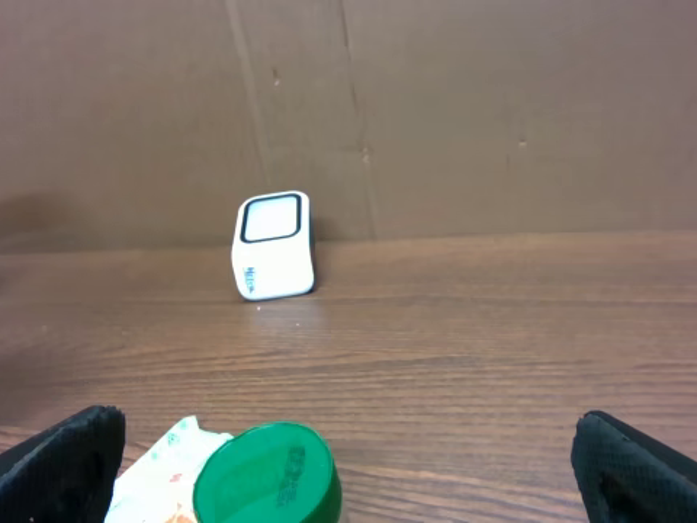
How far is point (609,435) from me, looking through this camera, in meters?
roughly 0.08m
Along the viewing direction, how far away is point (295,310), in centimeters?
roughly 51cm
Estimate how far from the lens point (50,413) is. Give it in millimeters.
roughly 417mm
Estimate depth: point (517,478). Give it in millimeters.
roughly 287mm
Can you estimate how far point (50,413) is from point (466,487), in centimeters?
roughly 36cm
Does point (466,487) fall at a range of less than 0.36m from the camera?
yes
